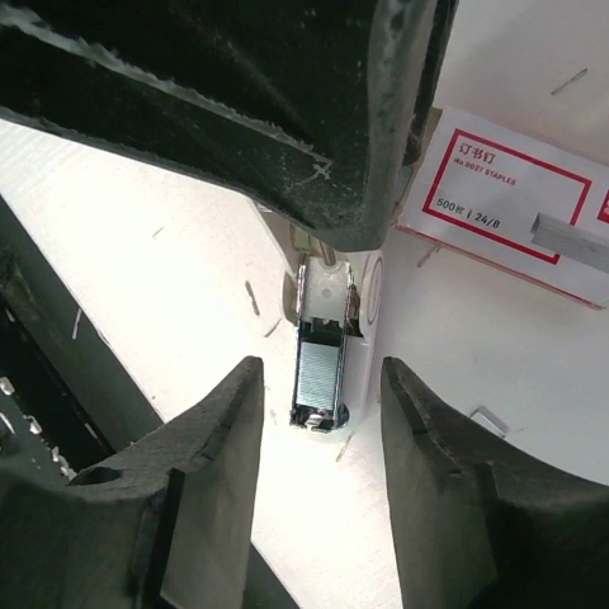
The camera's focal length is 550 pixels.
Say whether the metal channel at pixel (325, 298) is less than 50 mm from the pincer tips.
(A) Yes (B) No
A
